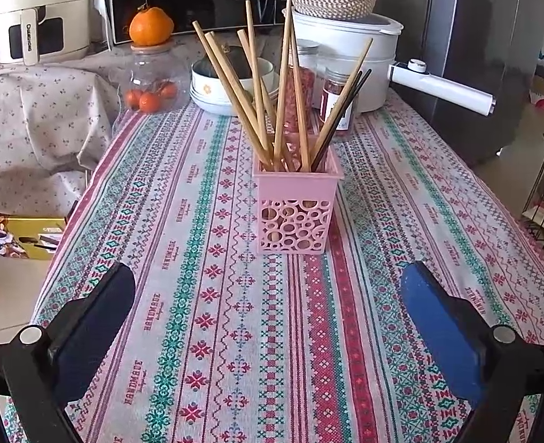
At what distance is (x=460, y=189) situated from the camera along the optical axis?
434mm

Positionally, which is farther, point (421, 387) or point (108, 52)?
point (108, 52)

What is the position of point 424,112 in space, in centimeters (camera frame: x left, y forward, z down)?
(-36.6, 69.6, -25.1)

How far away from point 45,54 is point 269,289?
25.58 inches

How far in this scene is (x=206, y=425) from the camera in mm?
206

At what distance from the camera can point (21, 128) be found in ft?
1.71

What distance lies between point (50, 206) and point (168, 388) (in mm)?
670

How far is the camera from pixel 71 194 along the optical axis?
67.2 cm

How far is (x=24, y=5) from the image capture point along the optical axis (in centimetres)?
41.1

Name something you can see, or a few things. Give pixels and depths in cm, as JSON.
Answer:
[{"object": "cream air fryer", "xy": [41, 3], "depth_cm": 43.1}, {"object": "pink holder", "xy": [296, 207], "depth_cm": 29.9}]

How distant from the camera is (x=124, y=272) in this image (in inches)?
3.92

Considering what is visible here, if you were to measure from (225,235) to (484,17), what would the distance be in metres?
0.79

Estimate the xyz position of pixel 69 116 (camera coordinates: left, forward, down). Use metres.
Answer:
(0.432, 0.577, -0.207)

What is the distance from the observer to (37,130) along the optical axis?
54.8 cm

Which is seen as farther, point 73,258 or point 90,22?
point 90,22

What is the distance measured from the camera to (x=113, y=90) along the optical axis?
1.968 ft

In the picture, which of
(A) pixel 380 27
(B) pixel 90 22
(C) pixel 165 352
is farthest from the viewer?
(B) pixel 90 22

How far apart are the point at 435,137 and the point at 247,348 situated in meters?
0.51
